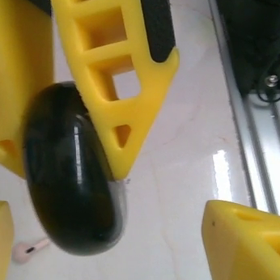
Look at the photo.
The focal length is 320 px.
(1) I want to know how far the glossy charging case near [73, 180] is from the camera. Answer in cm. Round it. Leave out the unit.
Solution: 7
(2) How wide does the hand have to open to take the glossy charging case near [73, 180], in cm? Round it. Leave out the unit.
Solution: 2
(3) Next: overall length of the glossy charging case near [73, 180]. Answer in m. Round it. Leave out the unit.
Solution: 0.04
